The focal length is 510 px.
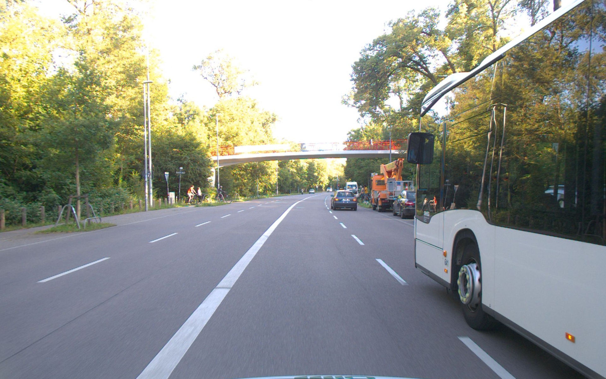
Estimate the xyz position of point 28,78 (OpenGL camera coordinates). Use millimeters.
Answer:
(-13603, 4984, -24813)

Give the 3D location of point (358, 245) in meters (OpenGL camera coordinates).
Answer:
(1.39, -1.54, -14.03)

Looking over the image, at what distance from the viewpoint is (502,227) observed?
4.91 metres

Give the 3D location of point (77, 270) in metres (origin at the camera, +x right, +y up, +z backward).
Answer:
(-4.28, -1.48, -9.45)

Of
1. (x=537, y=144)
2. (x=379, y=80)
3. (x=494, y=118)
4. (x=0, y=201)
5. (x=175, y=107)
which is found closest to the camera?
(x=537, y=144)

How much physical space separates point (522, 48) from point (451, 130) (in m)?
2.50

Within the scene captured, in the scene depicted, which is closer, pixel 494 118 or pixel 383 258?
pixel 494 118

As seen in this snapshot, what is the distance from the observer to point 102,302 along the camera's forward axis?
6711 mm

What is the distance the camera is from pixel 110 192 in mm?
31504

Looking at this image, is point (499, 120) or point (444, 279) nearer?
point (499, 120)

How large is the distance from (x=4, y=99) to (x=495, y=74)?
2346 centimetres

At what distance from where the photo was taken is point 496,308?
5.06m

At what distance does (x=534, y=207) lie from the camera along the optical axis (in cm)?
474

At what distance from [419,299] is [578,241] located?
149 inches

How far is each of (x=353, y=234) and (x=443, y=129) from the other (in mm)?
9993

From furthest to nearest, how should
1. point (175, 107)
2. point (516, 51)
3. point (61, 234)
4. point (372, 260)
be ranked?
point (175, 107) → point (61, 234) → point (372, 260) → point (516, 51)

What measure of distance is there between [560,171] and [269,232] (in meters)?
12.9

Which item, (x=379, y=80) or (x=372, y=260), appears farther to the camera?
(x=379, y=80)

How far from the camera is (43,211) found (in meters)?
24.0

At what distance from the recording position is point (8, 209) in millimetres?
20944

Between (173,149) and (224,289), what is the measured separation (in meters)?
52.7

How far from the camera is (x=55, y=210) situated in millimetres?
25111

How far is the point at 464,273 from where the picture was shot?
236 inches
